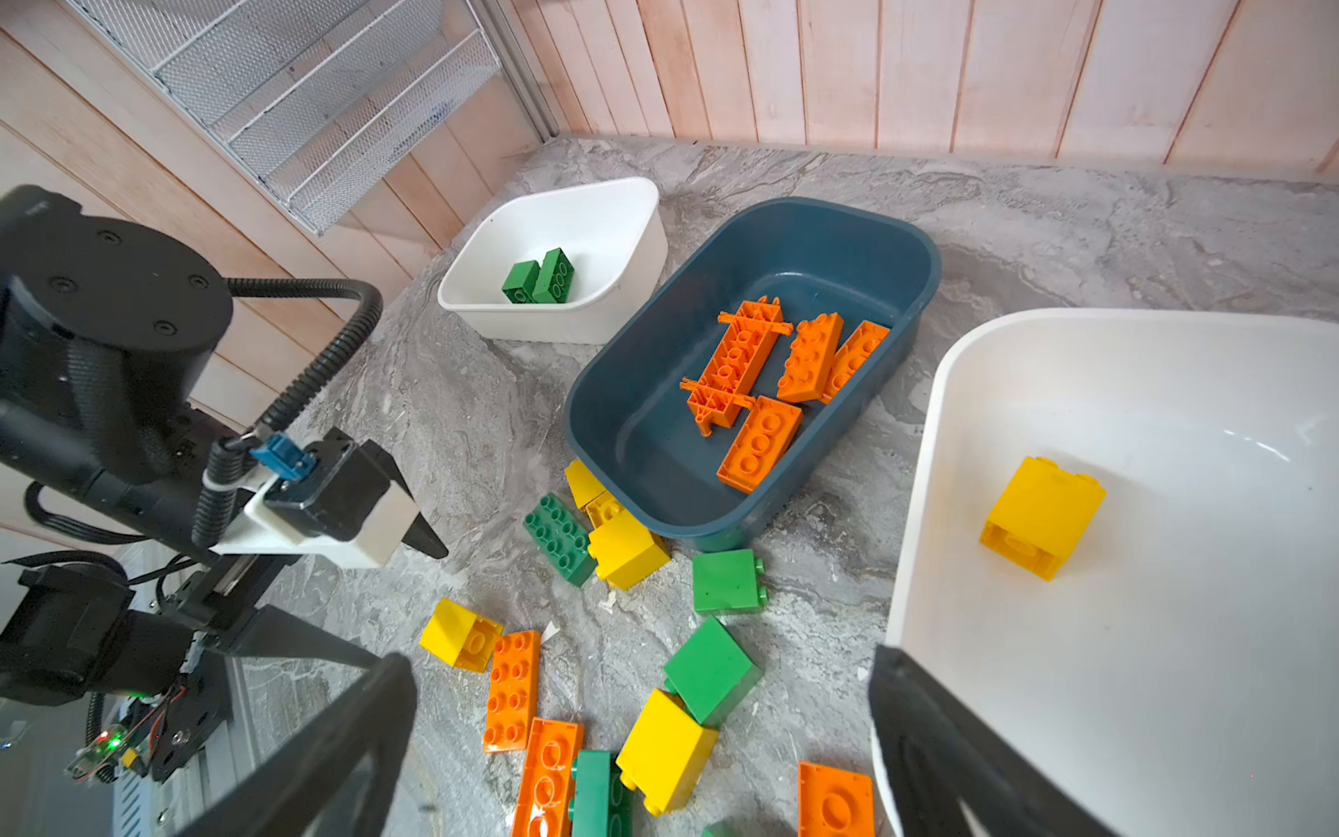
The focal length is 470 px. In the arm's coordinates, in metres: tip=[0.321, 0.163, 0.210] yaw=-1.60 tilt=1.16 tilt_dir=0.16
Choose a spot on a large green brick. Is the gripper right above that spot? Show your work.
Large green brick: pixel (713, 672)
Spot straight below the gripper: (783, 742)
Gap right in the image ≈ -0.026 m
Gap up in the image ≈ 0.027 m
Image right, in the arm's axes = (cos(yaw), sin(yaw)) = (cos(-1.60), sin(-1.60)) = (-0.029, -1.000)
Image up, in the arm's axes = (-sin(yaw), cos(yaw)) = (1.000, -0.029)
Move = gap right * image right + gap up * image up = -0.026 * (-0.029, -1.000) + 0.027 * (1.000, -0.029) = (0.028, 0.025) m
Goal = tip + move = (0.321, 0.163) + (0.028, 0.025) = (0.349, 0.188) m
Distance to move = sqrt(0.028^2 + 0.025^2) = 0.038 m
Lined up (within 0.02 m)? 0.038 >= 0.02, so no
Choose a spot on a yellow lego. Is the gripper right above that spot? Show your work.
Yellow lego: pixel (1043, 513)
Spot straight below the gripper: (783, 742)
Gap right in the image ≈ 0.139 m
Gap up in the image ≈ 0.076 m
Image right, in the arm's axes = (cos(yaw), sin(yaw)) = (cos(-1.60), sin(-1.60)) = (-0.029, -1.000)
Image up, in the arm's axes = (-sin(yaw), cos(yaw)) = (1.000, -0.029)
Move = gap right * image right + gap up * image up = 0.139 * (-0.029, -1.000) + 0.076 * (1.000, -0.029) = (0.072, -0.141) m
Goal = tip + move = (0.321, 0.163) + (0.072, -0.141) = (0.393, 0.022) m
Distance to move = sqrt(0.072^2 + (-0.141)^2) = 0.158 m
Lined up (within 0.02 m)? 0.158 >= 0.02, so no
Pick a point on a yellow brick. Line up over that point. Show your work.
Yellow brick: pixel (462, 635)
Spot straight below the gripper: (783, 742)
Gap right in the image ≈ -0.195 m
Gap up in the image ≈ 0.061 m
Image right, in the arm's axes = (cos(yaw), sin(yaw)) = (cos(-1.60), sin(-1.60)) = (-0.029, -1.000)
Image up, in the arm's axes = (-sin(yaw), cos(yaw)) = (1.000, -0.029)
Move = gap right * image right + gap up * image up = -0.195 * (-0.029, -1.000) + 0.061 * (1.000, -0.029) = (0.067, 0.193) m
Goal = tip + move = (0.321, 0.163) + (0.067, 0.193) = (0.388, 0.356) m
Distance to move = sqrt(0.067^2 + 0.193^2) = 0.204 m
Already lined up (within 0.02 m)? 0.204 >= 0.02, so no
